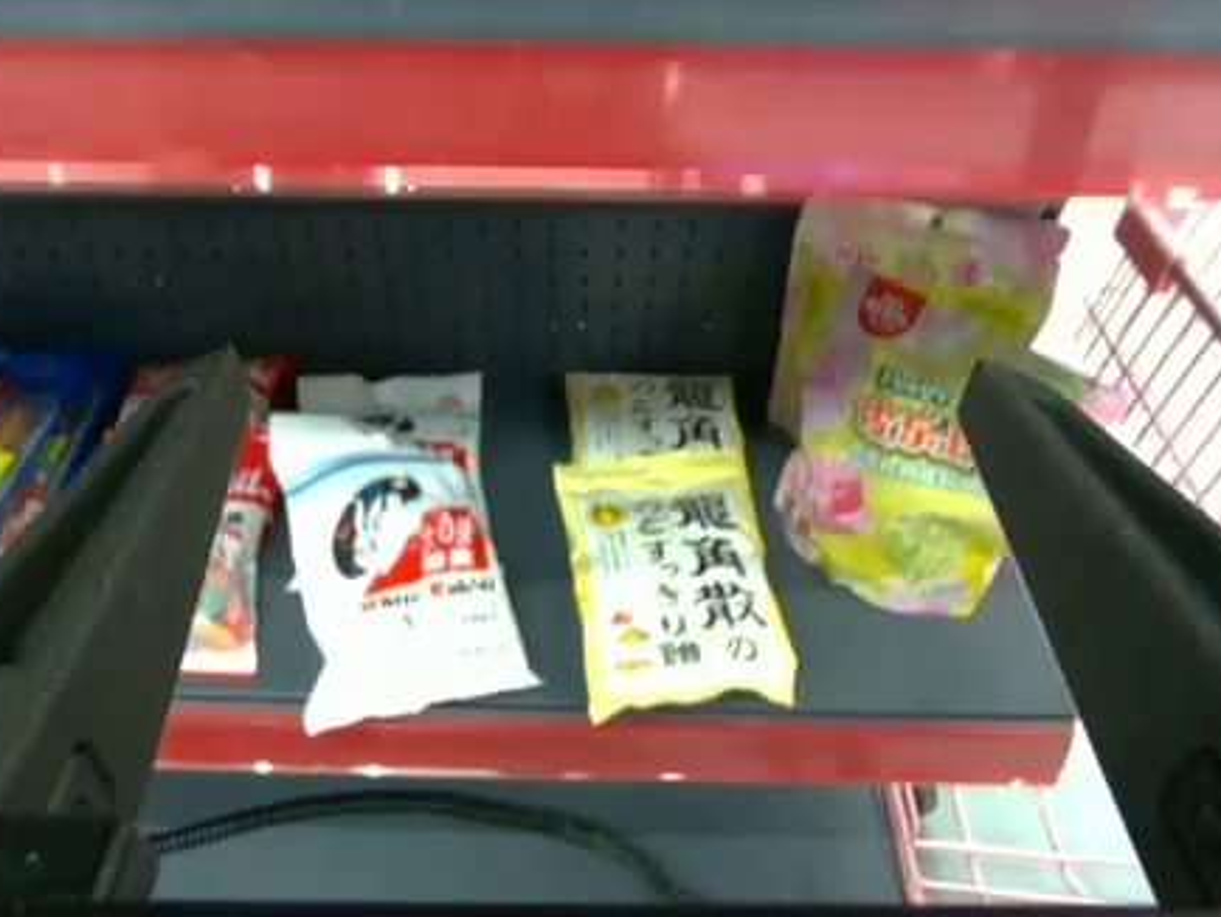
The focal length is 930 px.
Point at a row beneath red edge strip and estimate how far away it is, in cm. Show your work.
Position in the image: (40, 113)
Edge pixels: (542, 189), (543, 43)
Apparent size = √((543 − 542)² + (189 − 43)²) = 146 px
Physical size ≈ 3.9 cm
Depth = focal length × physical size / apparent size = 930 × 3.9 / 146 = 24.8 cm
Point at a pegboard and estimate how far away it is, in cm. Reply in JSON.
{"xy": [521, 288], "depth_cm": 65.9}
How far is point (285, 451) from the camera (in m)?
0.577
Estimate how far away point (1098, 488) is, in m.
0.102
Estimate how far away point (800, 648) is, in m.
0.572
